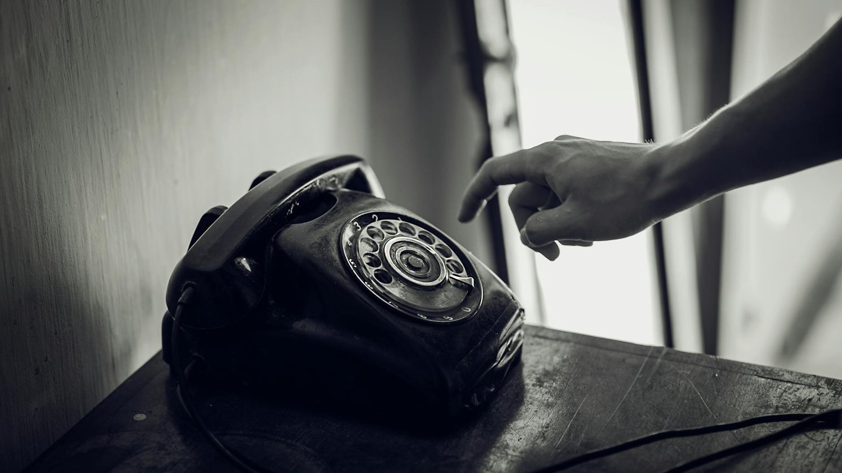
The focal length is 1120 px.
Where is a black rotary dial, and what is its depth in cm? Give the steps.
Location: (411, 266)
Opposite edges: (345, 225), (478, 306)
Span in pixels = √((478 − 345)² + (306 − 225)²) = 156 px
True span ≈ 9.5 cm
Depth = focal length × true span ÷ span in pixels = 1120 × 9.5 ÷ 156 = 68.2 cm
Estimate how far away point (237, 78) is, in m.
0.819
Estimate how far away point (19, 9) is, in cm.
60.9
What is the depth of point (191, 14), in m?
0.757
